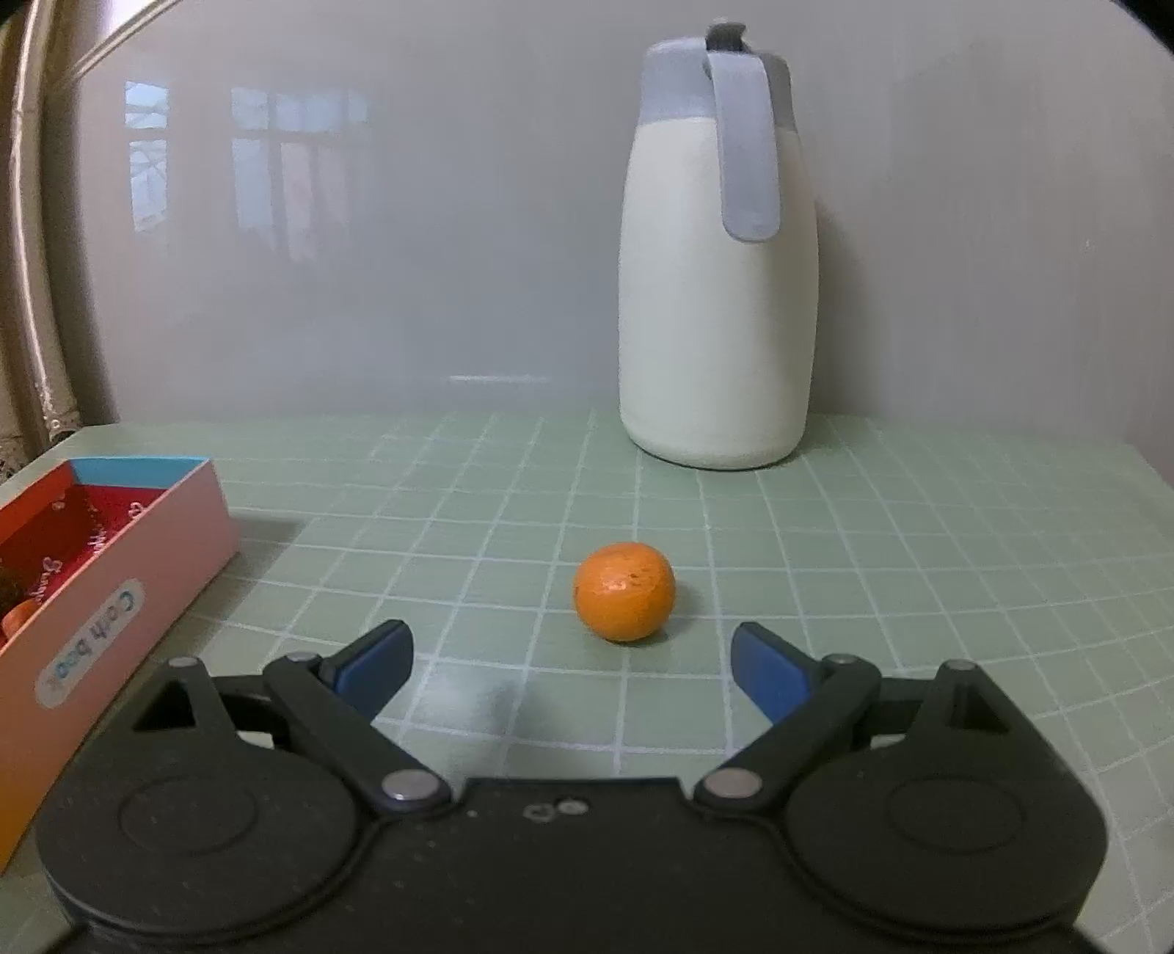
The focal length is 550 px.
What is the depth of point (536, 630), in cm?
21.3
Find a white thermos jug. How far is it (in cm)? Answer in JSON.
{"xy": [719, 253], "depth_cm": 25.7}
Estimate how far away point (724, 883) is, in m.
0.042
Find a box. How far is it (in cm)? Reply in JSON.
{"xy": [116, 541], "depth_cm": 17.2}
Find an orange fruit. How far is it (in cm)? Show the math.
Position in the image: (625, 588)
Endpoints: (572, 592), (675, 592)
Size in pixels = 675 - 572 = 103 px
Actual size ~ 3.7 cm
Distance from the camera = focal length * actual size / size in pixels = 550 * 3.7 / 103 = 19.8 cm
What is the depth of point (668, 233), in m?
0.266
